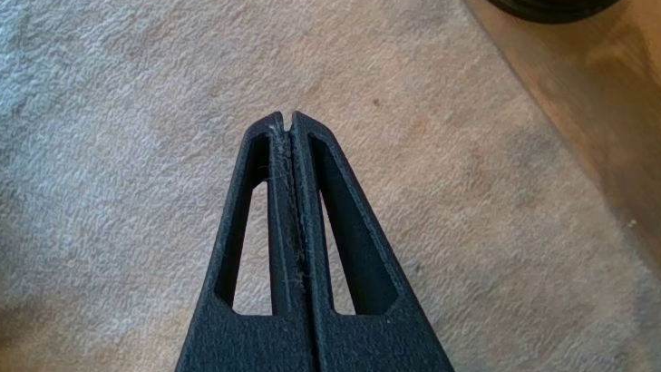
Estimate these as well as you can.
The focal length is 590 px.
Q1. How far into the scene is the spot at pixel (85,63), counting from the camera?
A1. ~61.9 centimetres

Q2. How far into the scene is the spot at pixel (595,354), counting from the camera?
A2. ~70.8 centimetres

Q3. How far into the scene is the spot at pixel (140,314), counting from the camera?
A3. ~62.1 centimetres

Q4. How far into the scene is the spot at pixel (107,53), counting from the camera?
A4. ~62.4 centimetres

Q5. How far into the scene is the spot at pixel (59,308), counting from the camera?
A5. ~60.6 centimetres

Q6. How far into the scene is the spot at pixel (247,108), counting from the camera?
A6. ~64.6 centimetres

